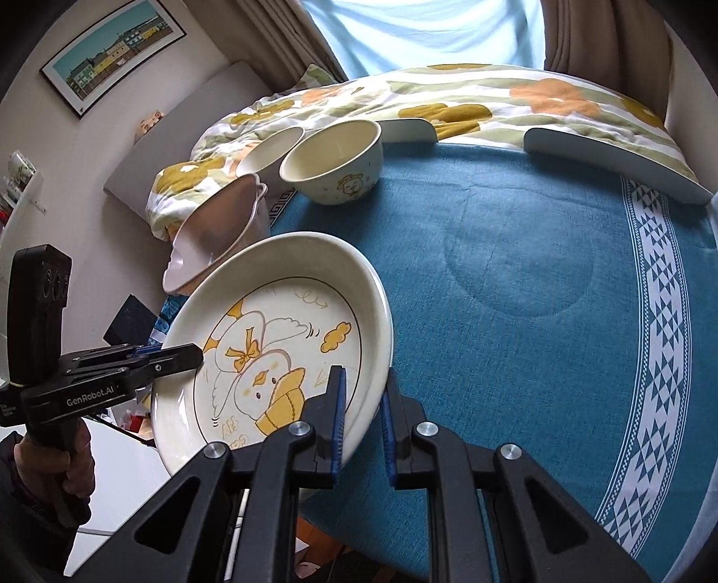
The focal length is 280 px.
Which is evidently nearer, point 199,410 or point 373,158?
point 199,410

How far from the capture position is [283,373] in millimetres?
152

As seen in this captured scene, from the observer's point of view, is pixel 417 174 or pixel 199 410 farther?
pixel 417 174

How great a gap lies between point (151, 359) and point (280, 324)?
9.5cm

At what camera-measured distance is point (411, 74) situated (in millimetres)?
748

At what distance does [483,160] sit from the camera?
0.237m

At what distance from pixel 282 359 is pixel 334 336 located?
3.7cm

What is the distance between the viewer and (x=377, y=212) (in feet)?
0.845

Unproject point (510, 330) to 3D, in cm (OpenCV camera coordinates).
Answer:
(10.1, 1.6, 16.5)

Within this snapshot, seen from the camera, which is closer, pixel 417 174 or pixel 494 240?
pixel 494 240

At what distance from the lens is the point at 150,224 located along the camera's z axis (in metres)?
0.804

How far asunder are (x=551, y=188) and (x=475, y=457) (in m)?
0.249

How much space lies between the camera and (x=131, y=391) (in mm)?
110

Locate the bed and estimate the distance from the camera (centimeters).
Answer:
[449,94], 63.1 centimeters

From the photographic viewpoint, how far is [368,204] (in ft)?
0.880

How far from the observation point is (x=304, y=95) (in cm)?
100.3

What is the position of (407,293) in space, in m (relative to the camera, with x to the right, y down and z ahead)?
(0.036, -0.010, 0.207)

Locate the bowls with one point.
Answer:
(334, 157)

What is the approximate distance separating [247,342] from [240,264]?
5.9cm
